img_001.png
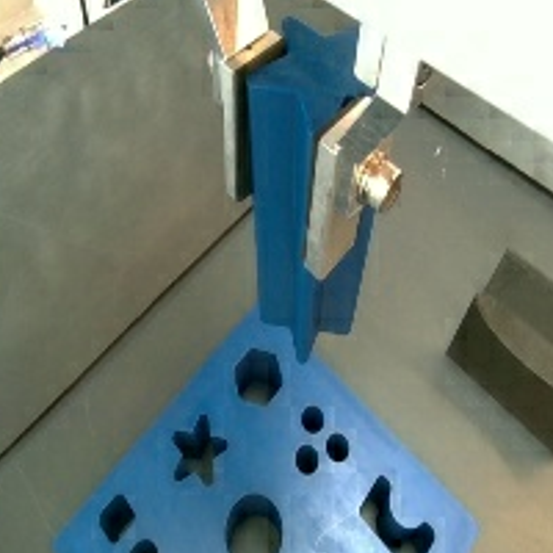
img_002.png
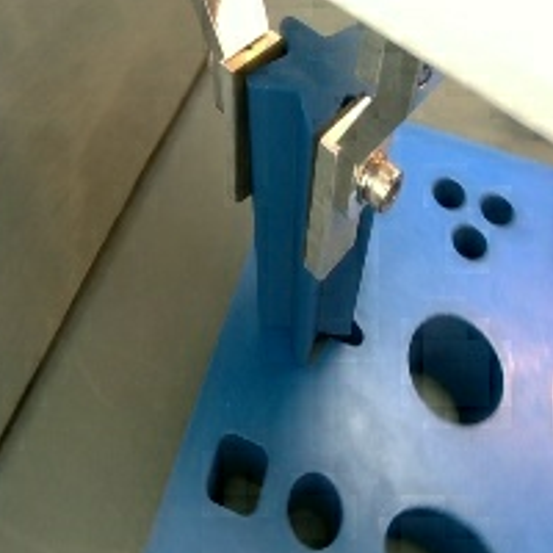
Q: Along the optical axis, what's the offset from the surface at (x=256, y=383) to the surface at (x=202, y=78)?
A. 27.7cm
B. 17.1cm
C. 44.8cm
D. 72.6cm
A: B
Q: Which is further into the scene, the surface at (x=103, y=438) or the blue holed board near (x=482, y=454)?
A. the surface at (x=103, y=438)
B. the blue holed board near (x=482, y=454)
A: A
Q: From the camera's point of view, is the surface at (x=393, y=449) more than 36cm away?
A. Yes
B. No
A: B
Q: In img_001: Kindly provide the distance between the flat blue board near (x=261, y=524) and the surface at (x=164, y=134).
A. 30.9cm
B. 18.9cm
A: A
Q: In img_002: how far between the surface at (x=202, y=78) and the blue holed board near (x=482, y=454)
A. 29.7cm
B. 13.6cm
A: A
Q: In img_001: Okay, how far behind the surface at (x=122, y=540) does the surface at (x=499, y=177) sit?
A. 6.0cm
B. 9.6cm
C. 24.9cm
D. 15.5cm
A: C
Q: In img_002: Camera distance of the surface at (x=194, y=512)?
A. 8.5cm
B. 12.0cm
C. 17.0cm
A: C
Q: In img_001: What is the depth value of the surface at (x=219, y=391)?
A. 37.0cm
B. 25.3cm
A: A
